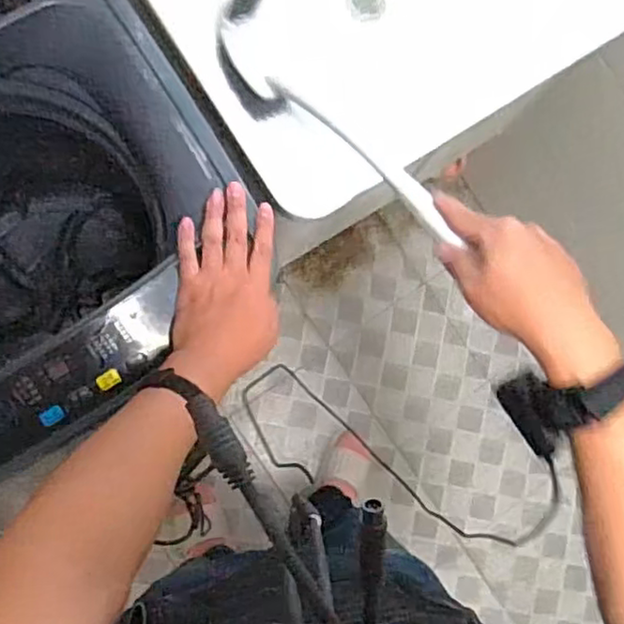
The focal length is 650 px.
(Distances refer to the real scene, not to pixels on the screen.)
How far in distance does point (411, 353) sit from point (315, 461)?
39.2 centimetres

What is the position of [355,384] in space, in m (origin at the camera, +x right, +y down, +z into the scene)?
(0.110, 0.200, 1.658)

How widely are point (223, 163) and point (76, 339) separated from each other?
24.0 centimetres

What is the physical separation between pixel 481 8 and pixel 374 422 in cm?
96.0

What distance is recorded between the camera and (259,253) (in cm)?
69.4

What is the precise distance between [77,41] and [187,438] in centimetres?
45.1

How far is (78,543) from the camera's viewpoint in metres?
0.40

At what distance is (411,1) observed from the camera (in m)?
1.02

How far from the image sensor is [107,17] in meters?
0.71

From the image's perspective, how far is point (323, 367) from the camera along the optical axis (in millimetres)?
1648

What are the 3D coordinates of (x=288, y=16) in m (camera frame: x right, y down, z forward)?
(-0.034, -0.402, 0.998)

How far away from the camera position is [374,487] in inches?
61.47

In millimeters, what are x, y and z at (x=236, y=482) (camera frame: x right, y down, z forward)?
(-25, 57, 207)

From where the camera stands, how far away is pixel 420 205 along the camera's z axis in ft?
2.02

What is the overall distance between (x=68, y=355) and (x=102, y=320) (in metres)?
0.05

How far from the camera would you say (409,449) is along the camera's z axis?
5.342ft

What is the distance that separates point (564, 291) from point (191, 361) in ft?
1.09

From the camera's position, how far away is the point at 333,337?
1.71m
